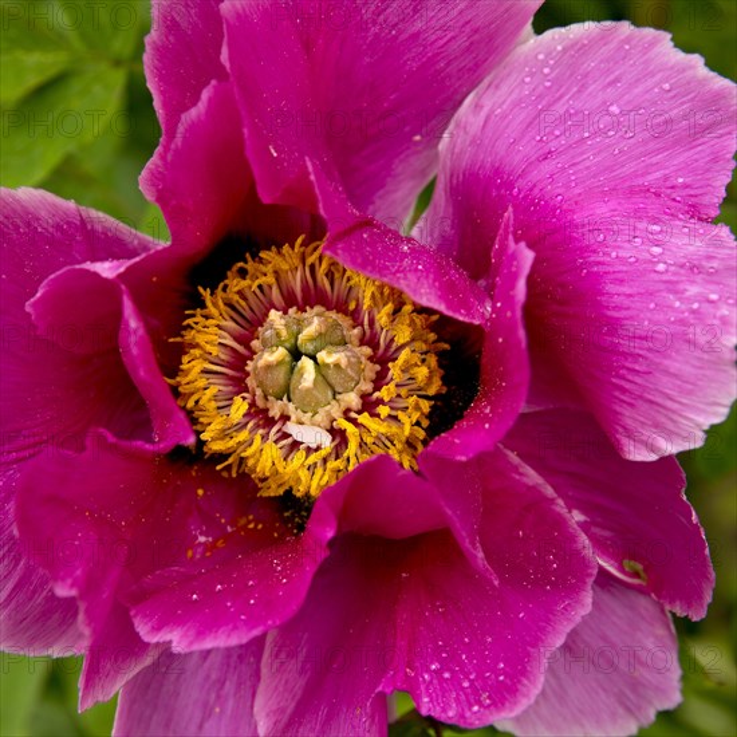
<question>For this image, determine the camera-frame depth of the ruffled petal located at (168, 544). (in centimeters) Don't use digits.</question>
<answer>thirty-two centimetres</answer>
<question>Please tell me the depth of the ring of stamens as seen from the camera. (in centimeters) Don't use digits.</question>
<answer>thirty-three centimetres</answer>
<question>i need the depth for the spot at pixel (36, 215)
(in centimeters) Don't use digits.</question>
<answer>thirty-two centimetres</answer>
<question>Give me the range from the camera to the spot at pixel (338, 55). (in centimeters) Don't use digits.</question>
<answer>thirty-two centimetres</answer>
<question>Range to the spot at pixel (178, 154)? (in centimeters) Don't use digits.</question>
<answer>thirty centimetres</answer>
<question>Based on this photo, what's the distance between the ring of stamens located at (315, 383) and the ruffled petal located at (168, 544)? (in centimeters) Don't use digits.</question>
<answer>four centimetres</answer>
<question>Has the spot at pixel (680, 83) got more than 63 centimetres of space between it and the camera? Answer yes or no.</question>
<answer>no</answer>
